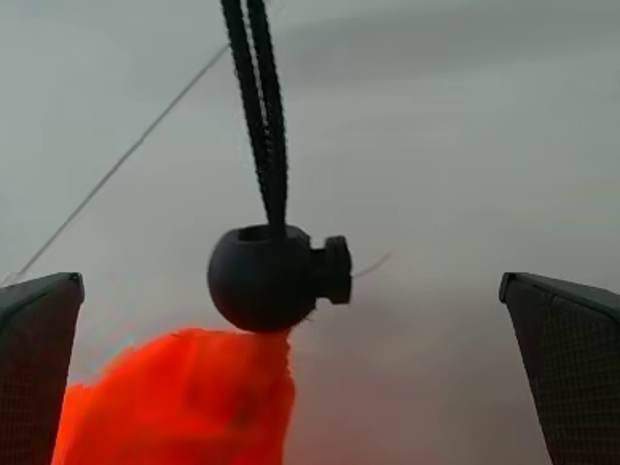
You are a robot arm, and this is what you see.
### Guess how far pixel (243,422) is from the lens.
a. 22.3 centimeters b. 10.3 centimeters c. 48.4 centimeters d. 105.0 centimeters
b. 10.3 centimeters

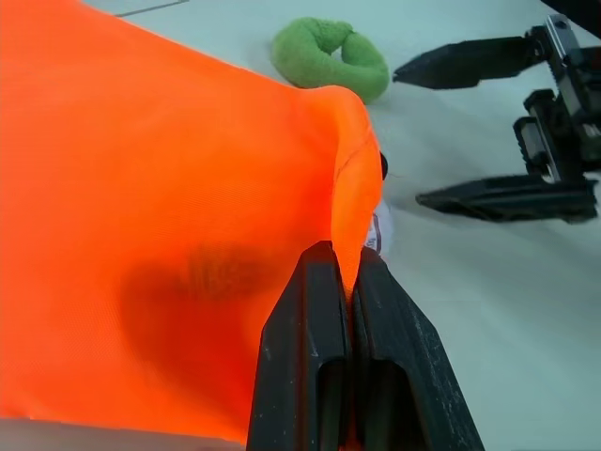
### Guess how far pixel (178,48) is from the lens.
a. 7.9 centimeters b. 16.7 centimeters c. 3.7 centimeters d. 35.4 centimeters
b. 16.7 centimeters

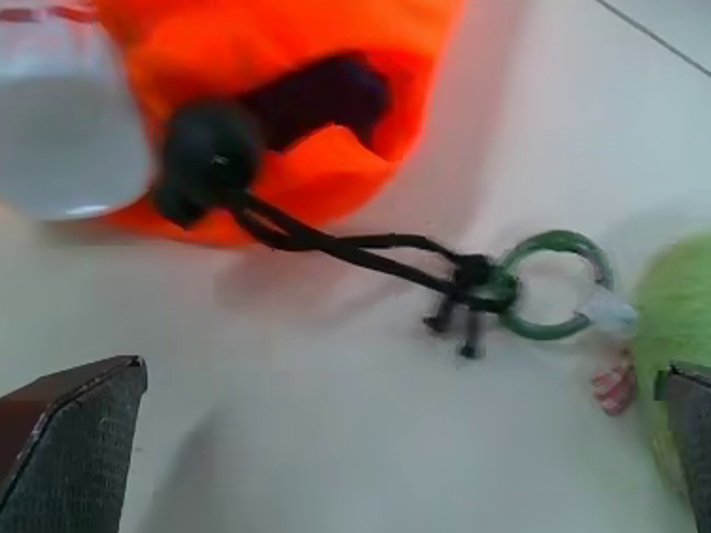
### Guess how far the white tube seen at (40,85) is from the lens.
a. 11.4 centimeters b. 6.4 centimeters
a. 11.4 centimeters

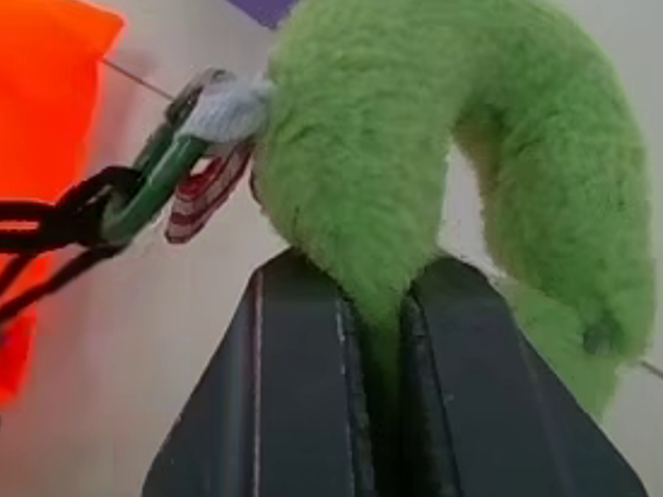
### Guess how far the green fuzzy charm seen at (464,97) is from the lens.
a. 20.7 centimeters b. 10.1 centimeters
b. 10.1 centimeters

